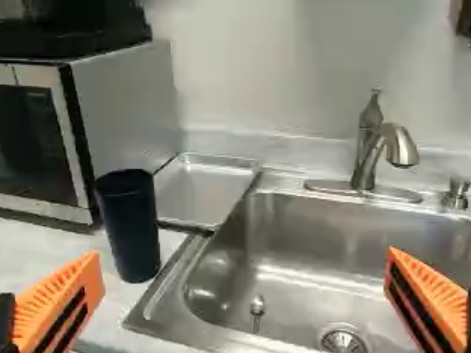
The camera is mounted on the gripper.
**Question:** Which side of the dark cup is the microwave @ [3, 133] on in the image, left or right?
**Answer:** left

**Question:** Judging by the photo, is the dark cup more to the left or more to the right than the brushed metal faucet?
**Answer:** left

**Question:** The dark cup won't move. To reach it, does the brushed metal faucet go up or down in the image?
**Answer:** down

